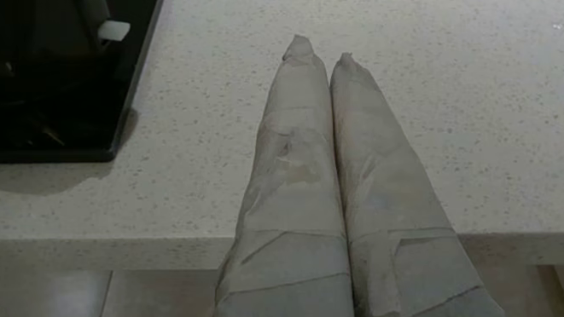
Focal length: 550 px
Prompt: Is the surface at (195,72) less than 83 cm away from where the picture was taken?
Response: yes

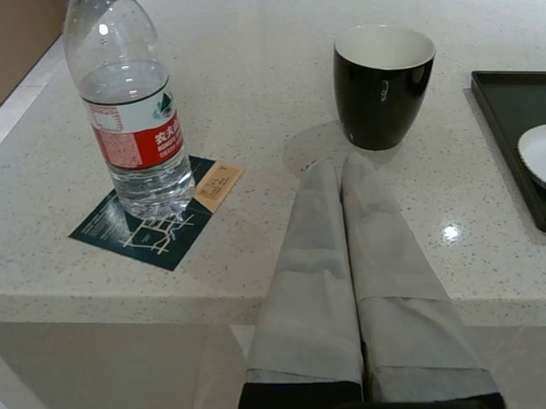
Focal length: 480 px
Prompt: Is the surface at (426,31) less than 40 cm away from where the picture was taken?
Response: no

